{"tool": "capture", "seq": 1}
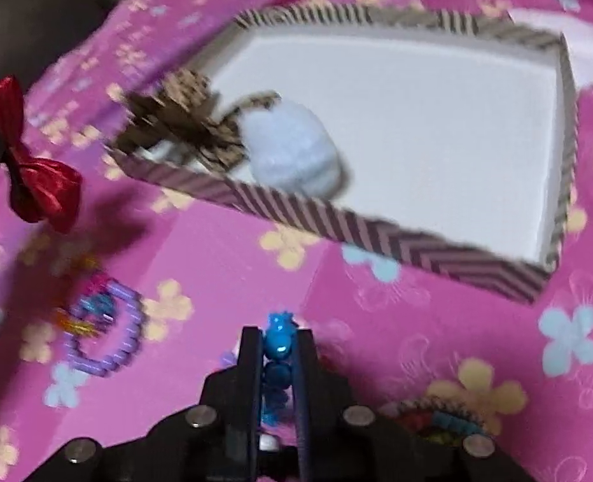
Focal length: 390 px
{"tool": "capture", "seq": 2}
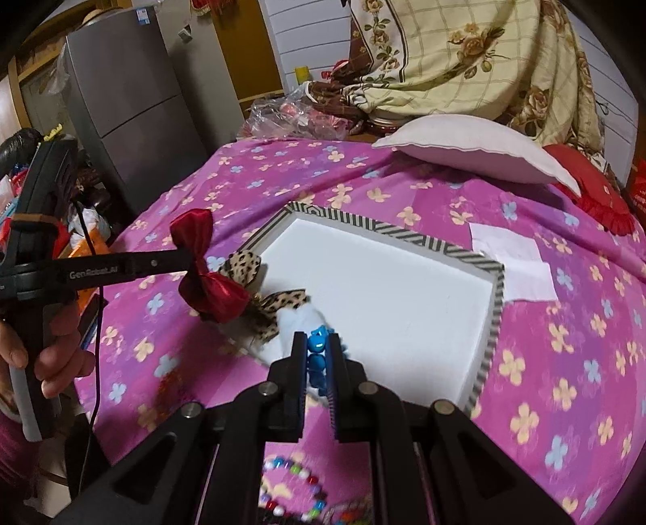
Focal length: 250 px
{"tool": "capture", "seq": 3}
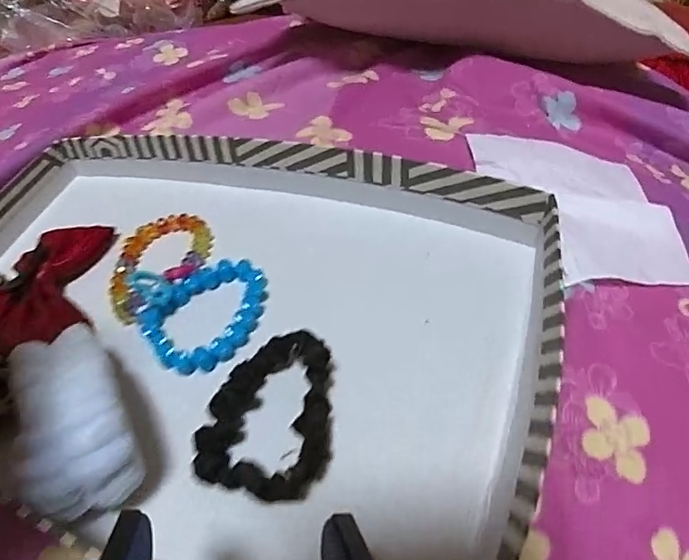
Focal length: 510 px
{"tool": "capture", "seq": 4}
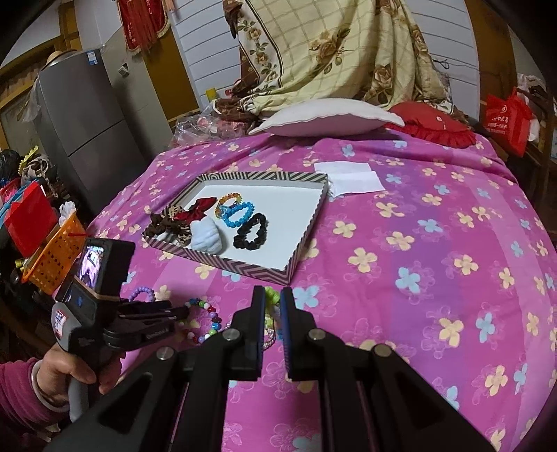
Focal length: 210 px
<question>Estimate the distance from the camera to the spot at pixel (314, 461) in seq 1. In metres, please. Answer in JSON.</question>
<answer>{"value_m": 0.069}</answer>
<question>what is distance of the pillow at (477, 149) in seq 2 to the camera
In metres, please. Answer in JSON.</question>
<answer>{"value_m": 0.310}</answer>
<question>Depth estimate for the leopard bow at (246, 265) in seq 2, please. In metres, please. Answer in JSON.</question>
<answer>{"value_m": 0.317}</answer>
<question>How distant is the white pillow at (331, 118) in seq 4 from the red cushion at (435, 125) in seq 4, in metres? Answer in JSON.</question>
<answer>{"value_m": 0.358}</answer>
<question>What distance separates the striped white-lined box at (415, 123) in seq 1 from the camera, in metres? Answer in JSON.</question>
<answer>{"value_m": 0.259}</answer>
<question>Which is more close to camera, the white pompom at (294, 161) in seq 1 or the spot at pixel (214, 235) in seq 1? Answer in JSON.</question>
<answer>{"value": "white pompom at (294, 161) in seq 1"}</answer>
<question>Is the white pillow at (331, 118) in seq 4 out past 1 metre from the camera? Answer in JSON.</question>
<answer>{"value": false}</answer>
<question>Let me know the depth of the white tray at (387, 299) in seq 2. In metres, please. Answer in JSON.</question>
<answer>{"value_m": 0.278}</answer>
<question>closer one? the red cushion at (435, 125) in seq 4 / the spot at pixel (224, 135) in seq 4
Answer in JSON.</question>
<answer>{"value": "red cushion at (435, 125) in seq 4"}</answer>
